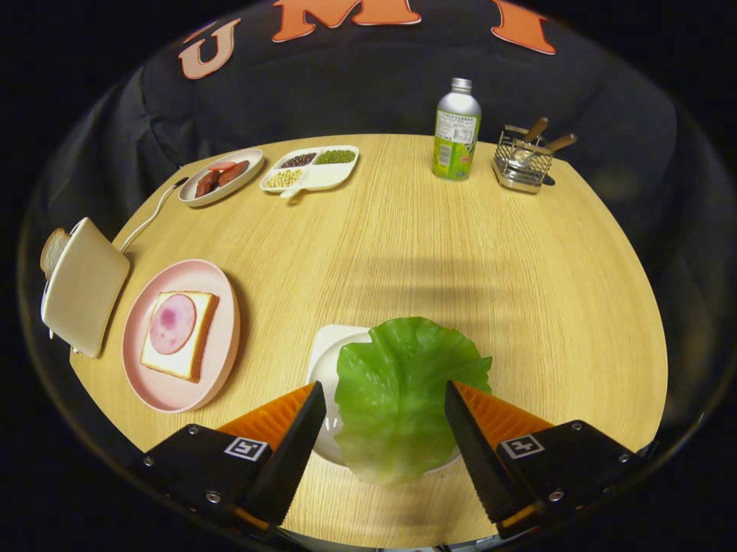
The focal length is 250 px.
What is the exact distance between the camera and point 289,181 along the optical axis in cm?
37.9

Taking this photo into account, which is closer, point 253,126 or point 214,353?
point 214,353

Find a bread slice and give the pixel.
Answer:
(193,354)

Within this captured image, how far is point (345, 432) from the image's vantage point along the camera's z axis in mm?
128

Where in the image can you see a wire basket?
(522, 159)

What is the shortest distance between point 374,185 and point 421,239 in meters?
0.142

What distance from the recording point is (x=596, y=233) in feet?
0.886

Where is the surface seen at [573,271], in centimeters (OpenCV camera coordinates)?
(25.2, -1.0, 23.7)

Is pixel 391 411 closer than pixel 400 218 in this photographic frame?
Yes

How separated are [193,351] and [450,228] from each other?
33.4 cm

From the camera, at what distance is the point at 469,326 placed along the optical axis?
0.220 meters

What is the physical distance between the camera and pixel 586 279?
0.228 meters

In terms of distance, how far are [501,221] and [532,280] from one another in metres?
0.104

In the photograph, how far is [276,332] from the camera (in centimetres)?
23.5

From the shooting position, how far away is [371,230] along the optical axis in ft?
0.992

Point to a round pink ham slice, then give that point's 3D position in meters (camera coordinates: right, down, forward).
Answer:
(172,323), at (-0.224, 0.058, 0.217)

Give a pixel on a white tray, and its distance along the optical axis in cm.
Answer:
(327, 349), 20.4 cm

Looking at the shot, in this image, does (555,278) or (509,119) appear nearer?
(555,278)

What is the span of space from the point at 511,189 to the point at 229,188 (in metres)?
0.485

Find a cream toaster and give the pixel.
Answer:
(84, 287)

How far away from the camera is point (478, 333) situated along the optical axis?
21.5 centimetres

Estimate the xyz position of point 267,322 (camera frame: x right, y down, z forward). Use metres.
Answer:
(-0.106, 0.054, 0.243)

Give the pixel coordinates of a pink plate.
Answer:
[173, 392]
